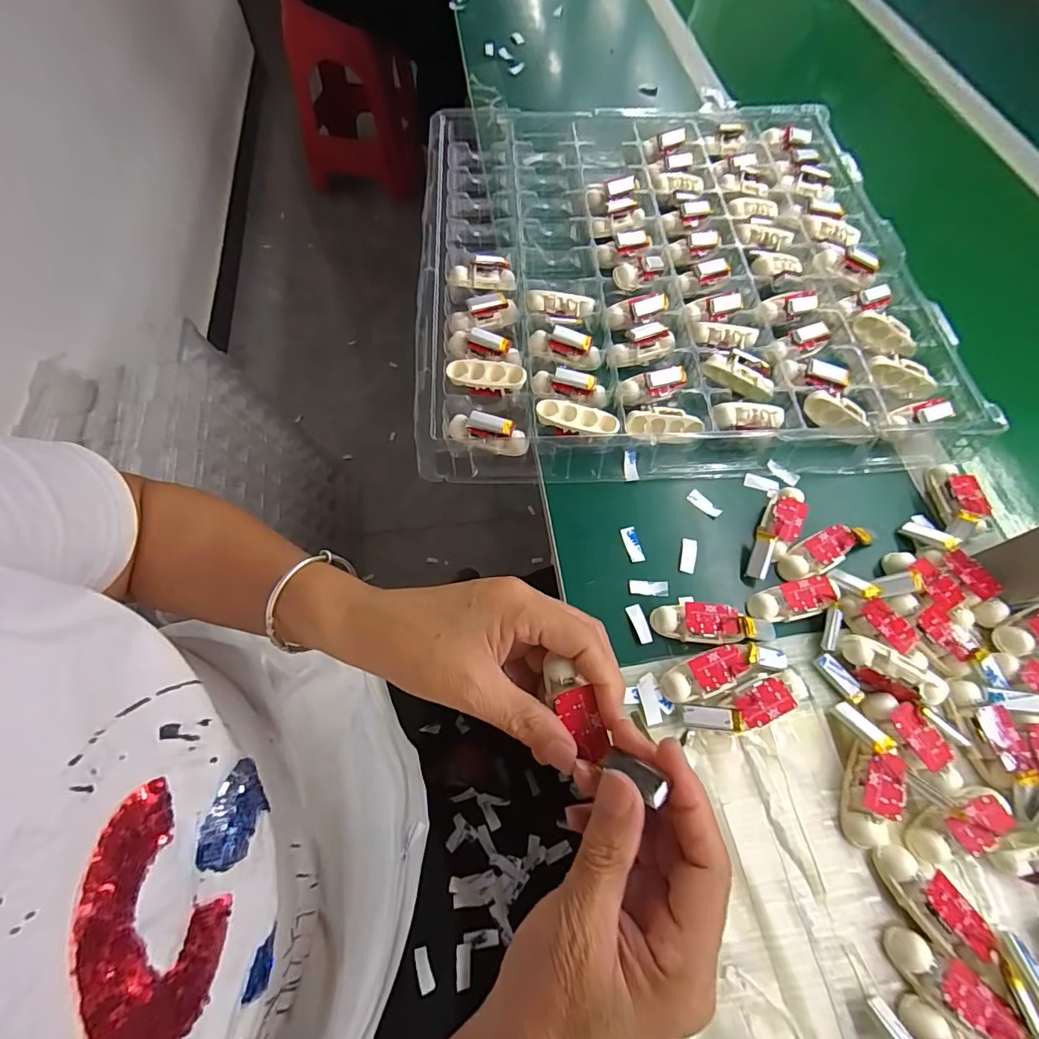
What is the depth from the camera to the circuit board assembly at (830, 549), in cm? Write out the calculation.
Edges: (778, 576), (864, 529)
Physical span across the line of sight ≈ 7.1 cm
Apparent span = √((864 - 778)² + (576 - 529)²) = 98 px
Focal length ≈ 480 px
Depth = focal length · physical span / apparent span = 480 · 7.1 / 98 = 34.8 cm
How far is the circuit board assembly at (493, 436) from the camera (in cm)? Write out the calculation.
Edges: (448, 424), (529, 443)
Physical span across the line of sight ≈ 6.6 cm
Apparent span = √((529 - 448)² + (443 - 424)²) = 83 px
Depth = focal length · physical span / apparent span = 480 · 6.6 / 83 = 38.2 cm
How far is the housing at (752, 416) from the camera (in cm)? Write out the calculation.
Edges: (711, 416), (785, 416)
Physical span across the line of sight ≈ 5.8 cm
Apparent span = 785 - 711 = 74 px
Depth = focal length · physical span / apparent span = 480 · 5.8 / 74 = 37.6 cm
